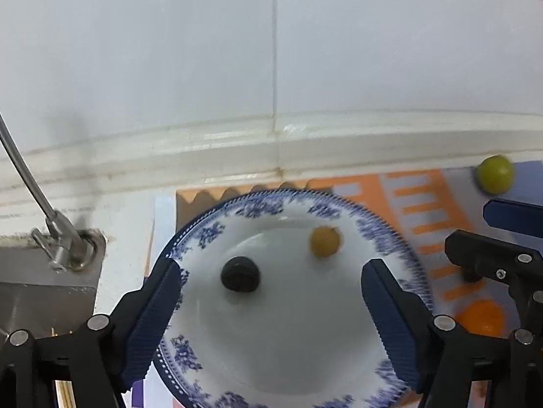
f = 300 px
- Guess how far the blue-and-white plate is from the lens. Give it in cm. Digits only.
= 24.3
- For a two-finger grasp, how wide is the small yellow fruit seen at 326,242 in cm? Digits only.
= 2.6
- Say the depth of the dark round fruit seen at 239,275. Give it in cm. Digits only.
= 21.1
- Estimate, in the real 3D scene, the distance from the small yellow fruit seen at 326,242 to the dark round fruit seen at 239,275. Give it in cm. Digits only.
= 7.4
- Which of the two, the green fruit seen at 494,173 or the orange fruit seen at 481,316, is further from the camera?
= green fruit
